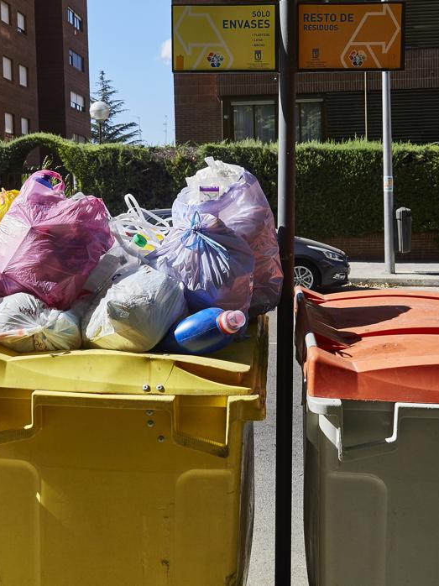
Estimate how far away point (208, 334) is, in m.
2.375
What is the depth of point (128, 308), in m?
2.381
